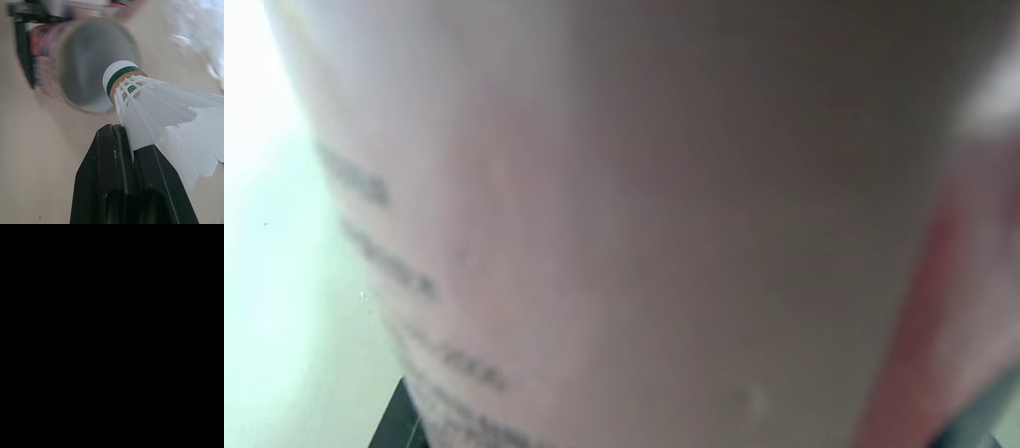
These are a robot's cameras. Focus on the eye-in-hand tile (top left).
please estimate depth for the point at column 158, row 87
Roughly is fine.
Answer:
9 cm
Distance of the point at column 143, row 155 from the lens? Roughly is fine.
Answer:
6 cm
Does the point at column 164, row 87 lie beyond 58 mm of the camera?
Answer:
yes
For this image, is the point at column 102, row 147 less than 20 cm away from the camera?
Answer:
yes
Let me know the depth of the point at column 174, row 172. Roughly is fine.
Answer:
6 cm
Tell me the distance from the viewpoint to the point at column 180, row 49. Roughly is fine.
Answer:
51 cm
